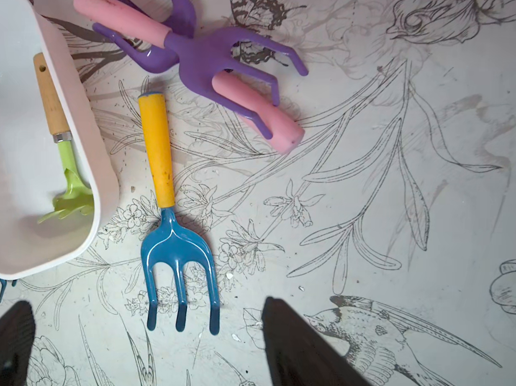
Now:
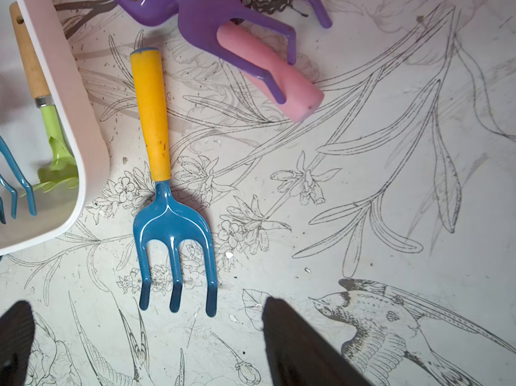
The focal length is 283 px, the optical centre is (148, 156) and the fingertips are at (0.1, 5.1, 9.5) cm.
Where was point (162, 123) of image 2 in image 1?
[166, 156]
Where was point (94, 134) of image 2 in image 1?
[106, 165]
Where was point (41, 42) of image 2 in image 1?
[63, 89]
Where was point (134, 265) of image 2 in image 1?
[141, 288]
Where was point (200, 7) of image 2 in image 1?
[197, 59]
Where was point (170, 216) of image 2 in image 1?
[174, 239]
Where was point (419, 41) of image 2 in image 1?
[381, 87]
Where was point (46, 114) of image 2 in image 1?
[62, 148]
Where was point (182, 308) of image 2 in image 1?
[187, 328]
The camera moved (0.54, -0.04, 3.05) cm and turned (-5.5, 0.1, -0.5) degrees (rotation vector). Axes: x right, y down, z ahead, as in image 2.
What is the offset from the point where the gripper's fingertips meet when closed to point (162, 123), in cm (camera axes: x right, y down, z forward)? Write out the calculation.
In image 1: (166, 156)
Lens distortion: small
Corrected for the turn = (166, 156) rotated by (5.5, -0.1, 0.5) degrees = (166, 129)
Shift in y = 129 - 123 = 6 px, too small to triangulate
Depth ≈ 23.2 cm
Right of the camera ≈ 1.2 cm
Down from the camera ≈ -2.5 cm
Offset = (right, down, depth) - fingertips = (1.2, -2.5, 23.2) - (0.1, 5.1, 9.5) = (1.1, -7.6, 13.7) cm
Between the fingers? no
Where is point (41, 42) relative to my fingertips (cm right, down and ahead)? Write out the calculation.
In image 1: (63, 89)
Lens distortion: small
Corrected for the turn = (63, 89) rotated by (5.5, -0.1, 0.5) degrees = (61, 59)
Shift in x = 61 - 41 = 20 px
Pixels from centre = 61 - 148 = -87 px
Depth = (focal length × move right - pixels from centre × move ahead) / shift = (283 × 0.54 - (-87) × 3.05) / 20 = (152.82 - (-265.35)) / 20 = 418.17 / 20 = 20.9 cm
Right of the camera ≈ -7.9 cm
Down from the camera ≈ -7.9 cm
Offset = (right, down, depth) - fingertips = (-7.9, -7.9, 20.9) - (0.1, 5.1, 9.5) = (-8.0, -13.0, 11.4) cm
Between the fingers? no
